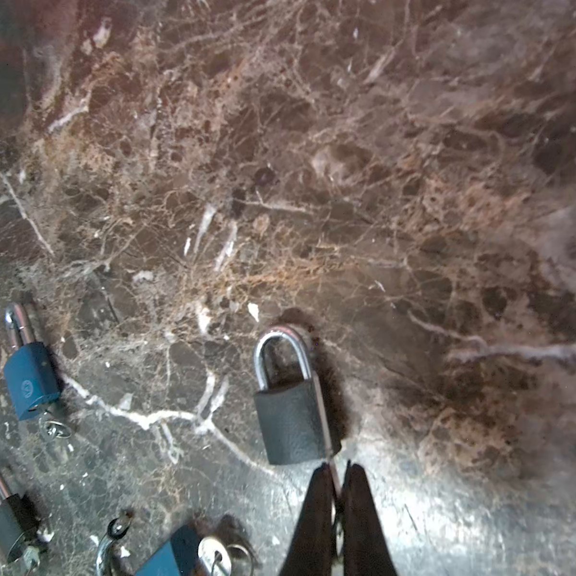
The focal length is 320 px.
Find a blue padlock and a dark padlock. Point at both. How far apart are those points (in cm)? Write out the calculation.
Blue padlock: at (29, 368), depth ~ 19.9 cm
Dark padlock: at (288, 404), depth ~ 12.5 cm
Difference across the image ~ 17.1 cm
Depth difference = 19.9 - 12.5 = 7.4 cm
Straight-line distance = sqrt(difference across the image**2 + depth difference**2) = sqrt(17.1**2 + 7.4**2) = 18.6 cm
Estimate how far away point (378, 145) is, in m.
0.12
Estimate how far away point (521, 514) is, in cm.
10.5
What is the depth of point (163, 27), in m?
0.16
